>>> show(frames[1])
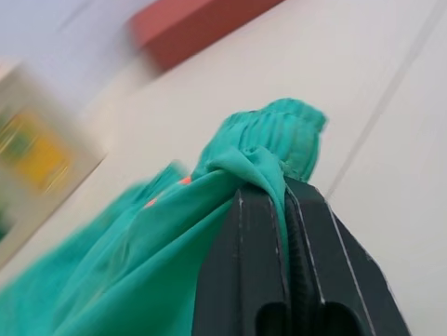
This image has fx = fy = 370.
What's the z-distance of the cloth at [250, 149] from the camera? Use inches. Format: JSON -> {"answer_in": 3.8}
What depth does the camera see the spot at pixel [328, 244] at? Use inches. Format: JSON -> {"answer_in": 2.6}
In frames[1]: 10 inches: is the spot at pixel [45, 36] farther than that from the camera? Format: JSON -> {"answer": true}
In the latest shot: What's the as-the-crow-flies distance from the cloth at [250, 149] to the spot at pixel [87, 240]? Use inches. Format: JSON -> {"answer_in": 10.1}
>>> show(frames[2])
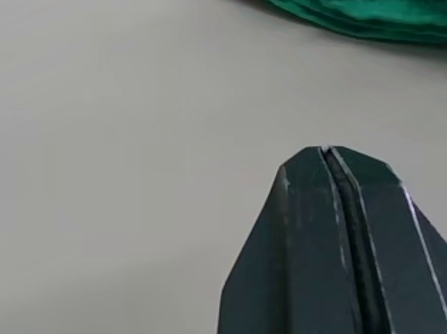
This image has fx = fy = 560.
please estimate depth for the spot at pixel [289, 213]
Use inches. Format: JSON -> {"answer_in": 2.8}
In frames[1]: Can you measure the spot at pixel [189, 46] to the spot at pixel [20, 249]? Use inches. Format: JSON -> {"answer_in": 12.2}
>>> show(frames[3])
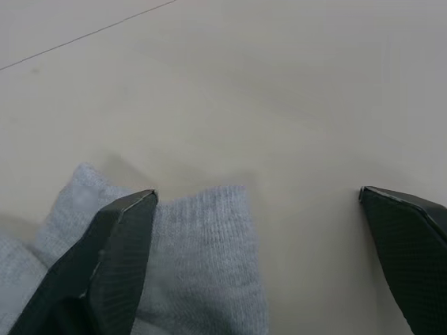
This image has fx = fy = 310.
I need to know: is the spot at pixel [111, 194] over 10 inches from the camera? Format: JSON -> {"answer": false}
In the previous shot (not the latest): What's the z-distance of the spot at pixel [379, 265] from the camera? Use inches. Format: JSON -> {"answer_in": 2.5}
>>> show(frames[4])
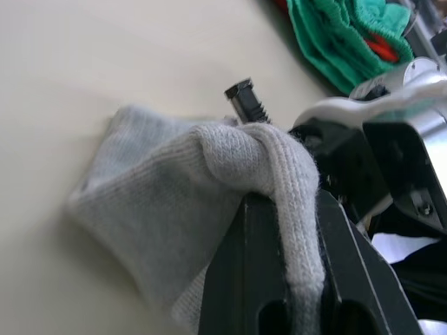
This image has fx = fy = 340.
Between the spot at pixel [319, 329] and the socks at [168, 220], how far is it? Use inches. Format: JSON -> {"answer_in": 2.2}
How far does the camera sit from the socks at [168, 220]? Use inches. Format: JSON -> {"answer_in": 4.0}
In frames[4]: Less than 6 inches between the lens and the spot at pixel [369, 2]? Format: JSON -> {"answer": false}
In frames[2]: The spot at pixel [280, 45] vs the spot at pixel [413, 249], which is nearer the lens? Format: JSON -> {"answer": "spot at pixel [413, 249]"}
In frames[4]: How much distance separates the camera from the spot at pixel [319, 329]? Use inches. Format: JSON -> {"answer_in": 2.2}
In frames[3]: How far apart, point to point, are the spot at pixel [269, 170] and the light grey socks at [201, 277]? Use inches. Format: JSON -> {"answer_in": 1.7}
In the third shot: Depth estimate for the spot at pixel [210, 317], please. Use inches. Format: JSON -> {"answer_in": 3.1}
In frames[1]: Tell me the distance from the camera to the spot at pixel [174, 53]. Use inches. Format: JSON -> {"answer_in": 19.0}
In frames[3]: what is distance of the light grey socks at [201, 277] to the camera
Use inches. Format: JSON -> {"answer_in": 3.2}
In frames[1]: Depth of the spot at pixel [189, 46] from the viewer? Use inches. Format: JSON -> {"answer_in": 18.9}
